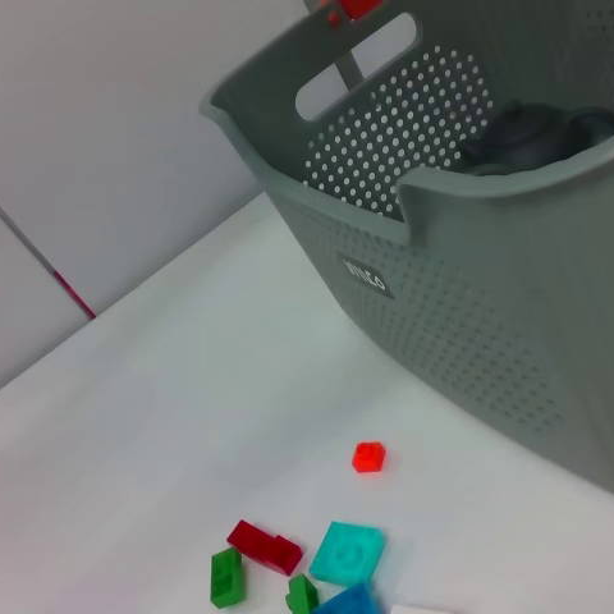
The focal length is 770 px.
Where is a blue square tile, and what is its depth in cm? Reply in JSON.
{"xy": [347, 557], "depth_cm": 41.4}
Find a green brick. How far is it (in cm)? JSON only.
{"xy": [228, 589], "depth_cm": 43.7}
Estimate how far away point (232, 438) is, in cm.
55.7
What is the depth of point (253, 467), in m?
0.52
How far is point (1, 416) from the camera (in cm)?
77.3
